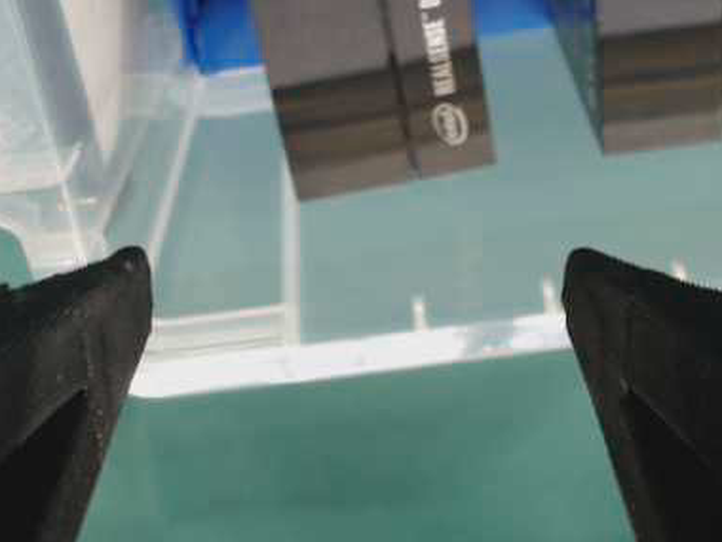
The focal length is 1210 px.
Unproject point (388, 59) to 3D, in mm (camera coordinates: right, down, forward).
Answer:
(7, -51, 293)

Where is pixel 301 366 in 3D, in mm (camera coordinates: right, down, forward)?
(-14, 22, 280)

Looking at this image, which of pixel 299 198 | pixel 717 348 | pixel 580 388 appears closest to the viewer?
pixel 717 348

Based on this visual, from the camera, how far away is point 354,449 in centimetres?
50.6

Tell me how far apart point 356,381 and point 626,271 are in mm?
342

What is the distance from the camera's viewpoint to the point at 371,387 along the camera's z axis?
48.7 centimetres

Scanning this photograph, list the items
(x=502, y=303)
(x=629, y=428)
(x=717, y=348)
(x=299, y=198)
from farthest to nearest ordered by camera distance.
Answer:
1. (x=299, y=198)
2. (x=502, y=303)
3. (x=629, y=428)
4. (x=717, y=348)

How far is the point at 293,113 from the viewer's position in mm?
299

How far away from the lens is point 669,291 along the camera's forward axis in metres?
0.14

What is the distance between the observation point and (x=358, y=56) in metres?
0.29

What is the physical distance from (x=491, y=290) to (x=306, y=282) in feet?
0.15

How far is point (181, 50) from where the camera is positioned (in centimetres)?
37.2

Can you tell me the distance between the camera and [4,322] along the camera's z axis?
0.424 feet

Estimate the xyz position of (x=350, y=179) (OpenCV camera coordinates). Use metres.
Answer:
(-0.003, -0.023, 0.310)

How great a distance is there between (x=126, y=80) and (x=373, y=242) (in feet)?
0.25

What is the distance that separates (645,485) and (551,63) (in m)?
0.25

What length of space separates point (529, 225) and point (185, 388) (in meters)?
0.09

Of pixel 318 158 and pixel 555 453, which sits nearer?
pixel 318 158

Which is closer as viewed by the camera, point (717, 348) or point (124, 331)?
point (717, 348)

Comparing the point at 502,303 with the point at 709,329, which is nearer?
the point at 709,329

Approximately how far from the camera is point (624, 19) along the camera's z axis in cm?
29.0

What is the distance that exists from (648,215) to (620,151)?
0.02 meters

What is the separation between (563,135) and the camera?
332 millimetres
